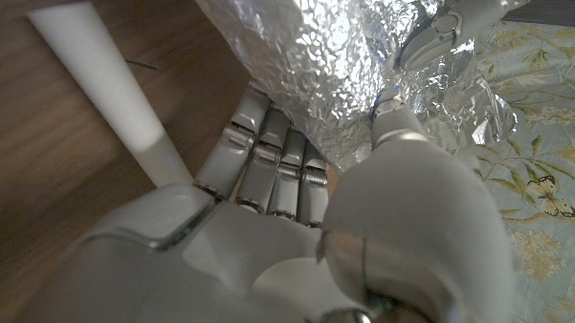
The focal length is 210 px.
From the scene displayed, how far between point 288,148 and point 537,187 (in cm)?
56.0

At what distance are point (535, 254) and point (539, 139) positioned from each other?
0.26 m

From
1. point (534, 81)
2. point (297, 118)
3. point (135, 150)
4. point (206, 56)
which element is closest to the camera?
point (297, 118)

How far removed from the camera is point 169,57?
0.17m

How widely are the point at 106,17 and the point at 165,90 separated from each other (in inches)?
1.94

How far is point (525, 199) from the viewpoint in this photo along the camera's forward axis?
1.268 feet

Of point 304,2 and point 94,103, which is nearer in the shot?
point 304,2

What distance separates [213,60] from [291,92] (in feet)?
0.41

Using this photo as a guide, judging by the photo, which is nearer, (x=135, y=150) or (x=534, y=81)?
(x=135, y=150)

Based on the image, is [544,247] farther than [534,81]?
No

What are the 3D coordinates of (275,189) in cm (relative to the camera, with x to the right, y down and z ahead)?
(-0.6, 1.4, 11.0)

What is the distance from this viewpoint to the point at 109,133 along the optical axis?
0.16 meters

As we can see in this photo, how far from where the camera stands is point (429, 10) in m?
0.13

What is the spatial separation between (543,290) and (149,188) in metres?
0.57

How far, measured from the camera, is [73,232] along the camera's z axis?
0.17 meters

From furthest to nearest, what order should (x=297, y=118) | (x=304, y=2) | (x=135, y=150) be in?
(x=135, y=150), (x=297, y=118), (x=304, y=2)

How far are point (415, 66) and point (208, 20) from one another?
15.8 cm

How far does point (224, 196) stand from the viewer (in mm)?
91

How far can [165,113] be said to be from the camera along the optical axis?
0.594 ft

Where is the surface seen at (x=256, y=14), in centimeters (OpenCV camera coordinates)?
(-1.1, -4.9, 7.8)

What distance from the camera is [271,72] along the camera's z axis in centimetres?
9.2

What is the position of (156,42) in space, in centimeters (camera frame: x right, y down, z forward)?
(-9.3, -7.8, 15.8)

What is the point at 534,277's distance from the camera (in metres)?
0.32
